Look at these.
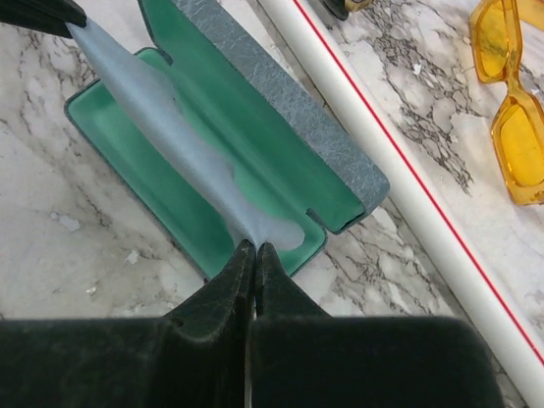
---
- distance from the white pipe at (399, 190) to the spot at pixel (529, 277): 0.104 meters.
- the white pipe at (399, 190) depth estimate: 0.219 meters.
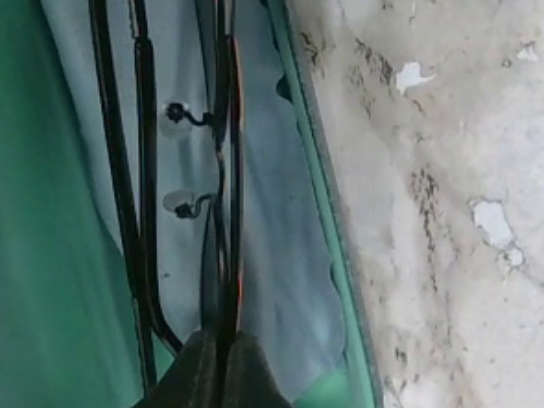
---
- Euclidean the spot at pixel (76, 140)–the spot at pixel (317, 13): 0.069 meters.
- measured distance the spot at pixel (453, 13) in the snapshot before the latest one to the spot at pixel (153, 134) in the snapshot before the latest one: 0.247 meters.
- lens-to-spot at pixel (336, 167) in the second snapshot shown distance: 0.187 meters.
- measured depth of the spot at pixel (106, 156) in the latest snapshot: 0.181 meters.
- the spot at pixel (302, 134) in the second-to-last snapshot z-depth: 0.155 meters.
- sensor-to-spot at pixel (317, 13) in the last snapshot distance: 0.183 meters.
